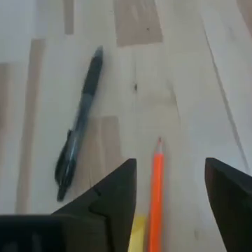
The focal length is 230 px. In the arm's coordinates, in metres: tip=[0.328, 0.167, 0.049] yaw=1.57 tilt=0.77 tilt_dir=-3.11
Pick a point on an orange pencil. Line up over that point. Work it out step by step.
Orange pencil: at (155, 189)
Going straight down, the gripper lands at: (165, 187)
Error right in the picture ≈ -0.008 m
Error up in the picture ≈ -0.002 m
Picture right, in the arm's axes = (cos(yaw), sin(yaw)) = (cos(1.57), sin(1.57)) = (0.001, 1.000)
Picture up, in the arm's axes = (-sin(yaw), cos(yaw)) = (-1.000, 0.001)
Move = error right · picture right + error up · picture up = -0.008 · (0.001, 1.000) + (-0.002) · (-1.000, 0.001) = (0.002, -0.008) m
Goal = tip + move = (0.328, 0.167) + (0.002, -0.008) = (0.330, 0.159) m
Length of the move = √(0.002² + (-0.008)²) = 0.008 m
Lined up already (within 0.02 m)? 0.008 < 0.02, so yes
